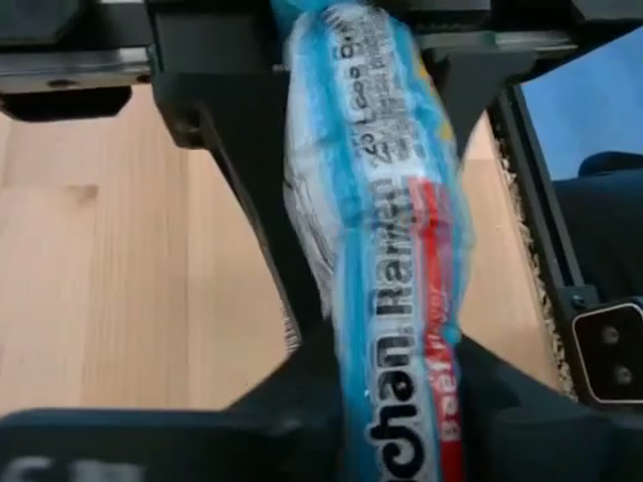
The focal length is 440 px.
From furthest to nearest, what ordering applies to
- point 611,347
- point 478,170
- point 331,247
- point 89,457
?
point 478,170 > point 611,347 > point 331,247 > point 89,457

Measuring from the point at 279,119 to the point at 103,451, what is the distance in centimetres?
7.7

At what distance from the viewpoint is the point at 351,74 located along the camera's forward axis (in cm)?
8.6

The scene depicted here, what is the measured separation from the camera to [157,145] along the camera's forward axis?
0.245 meters

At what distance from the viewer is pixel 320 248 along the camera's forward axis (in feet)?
0.271

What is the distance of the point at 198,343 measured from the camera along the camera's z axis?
210mm

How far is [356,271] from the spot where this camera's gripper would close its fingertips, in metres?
0.039

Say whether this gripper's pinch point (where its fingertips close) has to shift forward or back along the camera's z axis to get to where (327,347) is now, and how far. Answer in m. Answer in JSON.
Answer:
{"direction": "back", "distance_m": 0.030}

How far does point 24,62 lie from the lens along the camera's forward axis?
96mm

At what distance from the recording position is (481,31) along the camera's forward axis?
11.1cm

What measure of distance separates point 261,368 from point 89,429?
180 mm

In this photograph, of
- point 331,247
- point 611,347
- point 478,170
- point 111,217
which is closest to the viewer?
point 331,247

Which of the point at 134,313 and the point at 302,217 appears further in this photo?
the point at 134,313

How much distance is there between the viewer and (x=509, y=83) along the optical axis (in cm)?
11.8

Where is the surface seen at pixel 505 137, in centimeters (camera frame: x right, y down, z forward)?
(12.0, -6.8, 27.7)

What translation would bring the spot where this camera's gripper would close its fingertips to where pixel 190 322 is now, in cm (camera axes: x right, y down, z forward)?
(-7.8, 1.9, 10.4)

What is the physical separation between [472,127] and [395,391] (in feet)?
0.258

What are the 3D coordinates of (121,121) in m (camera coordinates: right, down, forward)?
(-0.113, -0.068, 0.249)

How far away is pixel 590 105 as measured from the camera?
4.500ft

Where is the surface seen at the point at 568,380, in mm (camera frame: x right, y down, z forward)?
(133, 75, 225)

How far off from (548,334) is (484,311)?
0.039 m

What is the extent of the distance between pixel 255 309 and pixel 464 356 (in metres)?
0.156

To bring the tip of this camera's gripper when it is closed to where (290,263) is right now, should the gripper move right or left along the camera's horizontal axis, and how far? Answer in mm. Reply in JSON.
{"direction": "left", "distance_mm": 21}

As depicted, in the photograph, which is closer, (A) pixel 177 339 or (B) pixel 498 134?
(A) pixel 177 339

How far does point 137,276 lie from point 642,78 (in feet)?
5.968

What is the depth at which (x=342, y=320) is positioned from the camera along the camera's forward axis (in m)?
0.074

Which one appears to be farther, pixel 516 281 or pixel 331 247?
pixel 516 281
